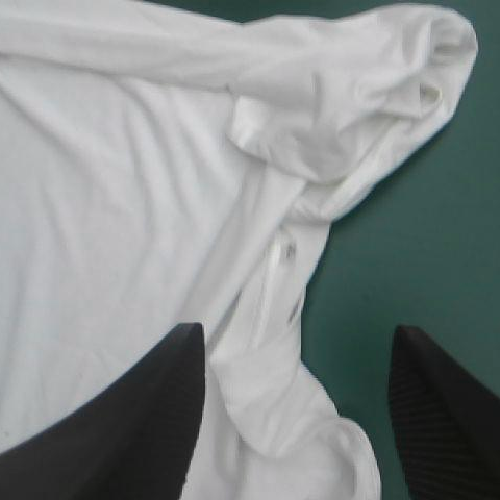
How far across, left or right, is the fabric at pixel (164, 160) from the jaws? Roughly is fine. left by 93mm
What forward advance puts the fingertips level with the fabric at pixel (164, 160)? Roughly is fine. 255mm
